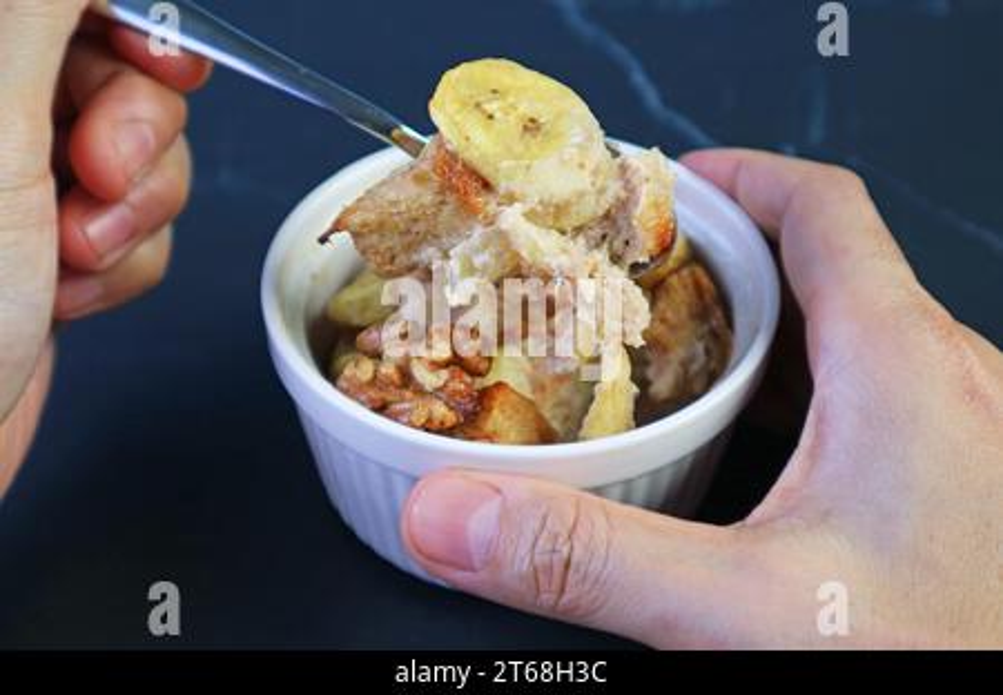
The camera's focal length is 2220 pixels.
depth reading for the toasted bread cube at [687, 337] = 39.5 cm
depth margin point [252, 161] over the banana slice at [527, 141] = 13.6 cm
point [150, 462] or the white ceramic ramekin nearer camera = The white ceramic ramekin
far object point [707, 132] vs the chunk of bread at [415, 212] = Point [707, 132]
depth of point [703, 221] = 41.2 cm
